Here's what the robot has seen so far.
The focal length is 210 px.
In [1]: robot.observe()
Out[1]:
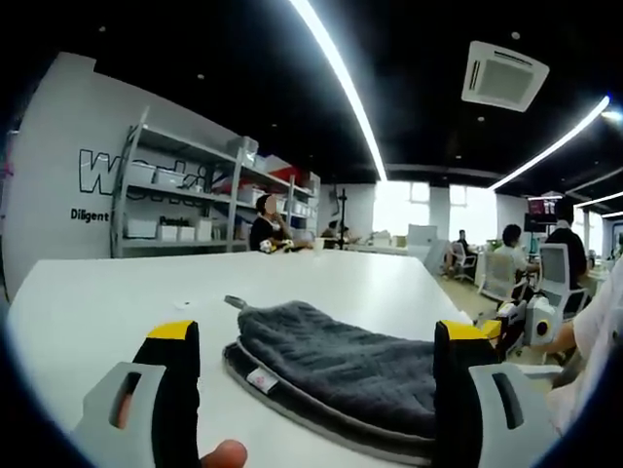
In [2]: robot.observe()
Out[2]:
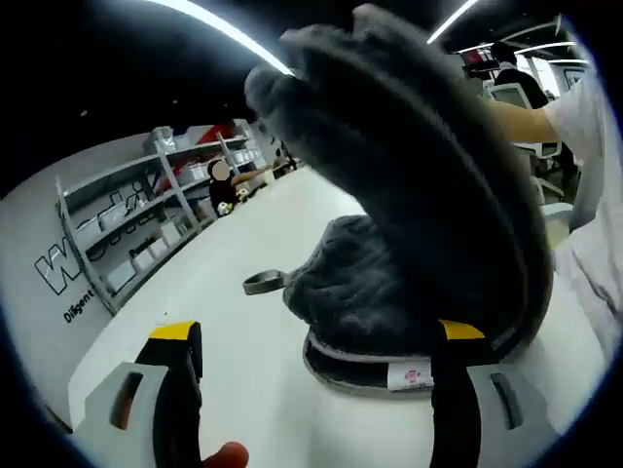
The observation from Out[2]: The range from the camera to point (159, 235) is 6.9 feet.
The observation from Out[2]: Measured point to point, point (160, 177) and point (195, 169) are 2.0 feet apart.
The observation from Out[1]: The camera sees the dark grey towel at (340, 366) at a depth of 0.6 feet.
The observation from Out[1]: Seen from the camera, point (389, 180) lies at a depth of 19.4 feet.
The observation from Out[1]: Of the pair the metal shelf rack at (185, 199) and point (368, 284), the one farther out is the metal shelf rack at (185, 199).
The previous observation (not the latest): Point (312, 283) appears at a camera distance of 2.3 feet.
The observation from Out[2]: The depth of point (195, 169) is 8.4 feet.
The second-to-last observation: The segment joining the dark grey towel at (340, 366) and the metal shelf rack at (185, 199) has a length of 9.7 feet.
